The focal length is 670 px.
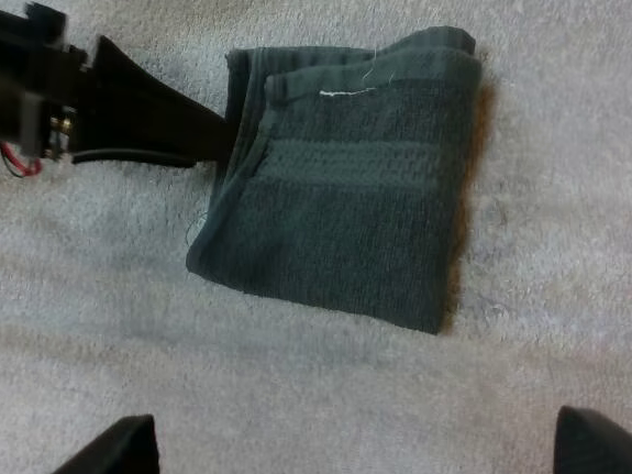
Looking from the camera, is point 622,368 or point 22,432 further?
point 22,432

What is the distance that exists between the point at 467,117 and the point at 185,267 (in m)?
0.19

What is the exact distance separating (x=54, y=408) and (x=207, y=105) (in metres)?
0.22

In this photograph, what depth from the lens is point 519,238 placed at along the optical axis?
340 millimetres

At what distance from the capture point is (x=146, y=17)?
1.549 feet

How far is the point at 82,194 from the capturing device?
46.0 centimetres

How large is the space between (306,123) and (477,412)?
0.572 ft

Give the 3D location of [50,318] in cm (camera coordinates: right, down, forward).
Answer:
(-17.8, 5.5, 44.9)

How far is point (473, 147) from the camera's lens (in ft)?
1.17

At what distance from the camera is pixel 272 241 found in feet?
1.20

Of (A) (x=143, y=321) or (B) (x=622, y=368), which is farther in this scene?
(A) (x=143, y=321)

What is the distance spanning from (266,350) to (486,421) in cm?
12.7

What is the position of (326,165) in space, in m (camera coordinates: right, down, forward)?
(0.006, -0.038, 0.357)

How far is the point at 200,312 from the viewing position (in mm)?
404

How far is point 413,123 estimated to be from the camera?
0.34m

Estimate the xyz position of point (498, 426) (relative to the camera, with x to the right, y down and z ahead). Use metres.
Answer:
(0.089, 0.092, 0.325)

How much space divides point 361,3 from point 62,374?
11.78 inches

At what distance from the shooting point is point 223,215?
1.232ft

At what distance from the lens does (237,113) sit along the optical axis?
381 mm

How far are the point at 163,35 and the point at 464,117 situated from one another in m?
0.23
